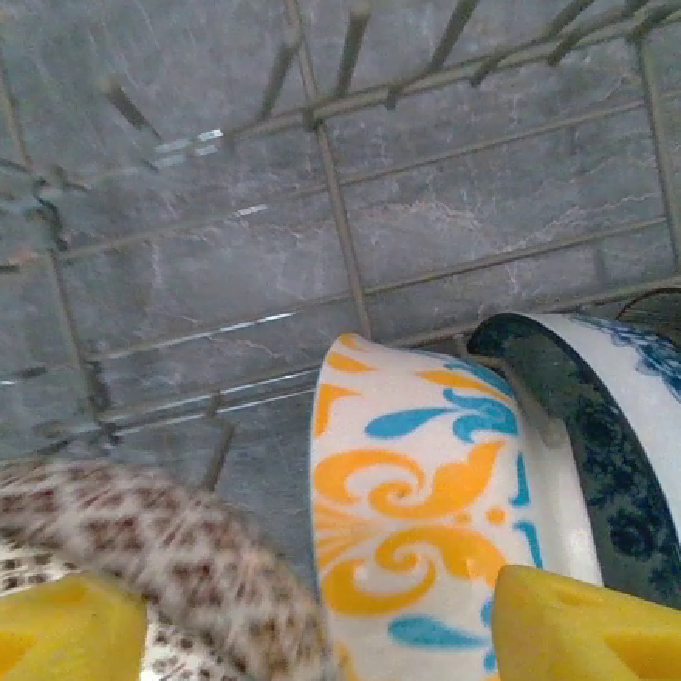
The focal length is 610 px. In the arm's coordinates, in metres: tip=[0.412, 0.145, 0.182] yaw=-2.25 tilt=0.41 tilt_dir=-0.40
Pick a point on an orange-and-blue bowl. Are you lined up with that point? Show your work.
Orange-and-blue bowl: pixel (421, 513)
Spot straight below the gripper: (340, 525)
Gap right in the picture ≈ 0.017 m
Gap up in the picture ≈ 0.002 m
Picture right, in the arm's axes = (cos(yaw), sin(yaw)) = (cos(-2.25), sin(-2.25)) = (-0.628, -0.778)
Picture up, in the arm's axes = (-sin(yaw), cos(yaw)) = (0.778, -0.628)
Move = gap right × picture right + gap up × picture up = 0.017 × (-0.628, -0.778) + 0.002 × (0.778, -0.628) = (-0.009, -0.014) m
Goal = tip + move = (0.412, 0.145) + (-0.009, -0.014) = (0.403, 0.131) m
Length of the move = √((-0.009)² + (-0.014)²) = 0.017 m
Lined up (within 0.02 m)? 0.017 < 0.02, so yes
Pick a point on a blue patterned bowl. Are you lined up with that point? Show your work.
Blue patterned bowl: pixel (669, 449)
Spot straight below the gripper: (340, 525)
Gap right in the picture ≈ 0.066 m
Gap up in the picture ≈ 0.016 m
Picture right, in the arm's axes = (cos(yaw), sin(yaw)) = (cos(-2.25), sin(-2.25)) = (-0.628, -0.778)
Picture up, in the arm's axes = (-sin(yaw), cos(yaw)) = (0.778, -0.628)
Move = gap right × picture right + gap up × picture up = 0.066 × (-0.628, -0.778) + 0.016 × (0.778, -0.628) = (-0.029, -0.061) m
Goal = tip + move = (0.412, 0.145) + (-0.029, -0.061) = (0.383, 0.084) m
Length of the move = √((-0.029)² + (-0.061)²) = 0.068 m
Lined up (within 0.02 m)? 0.068 ≥ 0.02, so no
